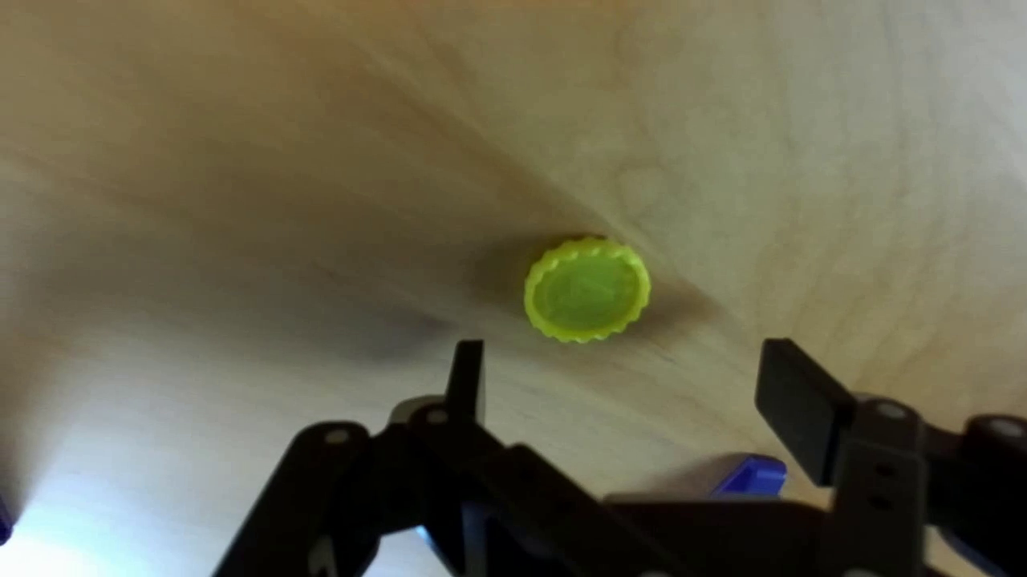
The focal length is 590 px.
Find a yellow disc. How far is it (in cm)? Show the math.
Location: (586, 290)
Endpoints: (523, 301), (650, 278)
Size in the image = √((650 − 523)² + (301 − 278)²) = 129 px
Actual size ≈ 3.3 cm
Depth = focal length × actual size / size in the image = 590 × 3.3 / 129 = 15.1 cm
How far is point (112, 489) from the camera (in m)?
0.202
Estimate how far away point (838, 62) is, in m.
0.119
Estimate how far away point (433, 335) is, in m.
0.163
